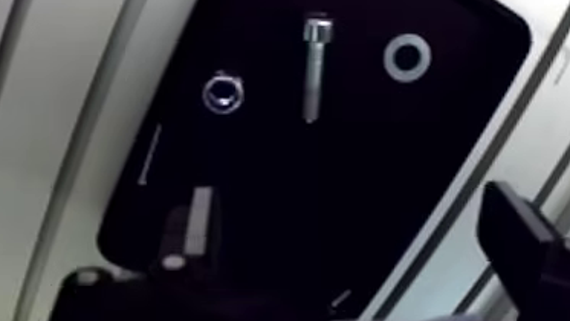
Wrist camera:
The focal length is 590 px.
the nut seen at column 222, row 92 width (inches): 0.7
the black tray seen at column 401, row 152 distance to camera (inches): 11.2
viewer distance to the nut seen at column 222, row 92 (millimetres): 266
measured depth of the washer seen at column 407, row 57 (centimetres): 26.7
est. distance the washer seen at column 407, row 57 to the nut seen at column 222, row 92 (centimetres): 8.8
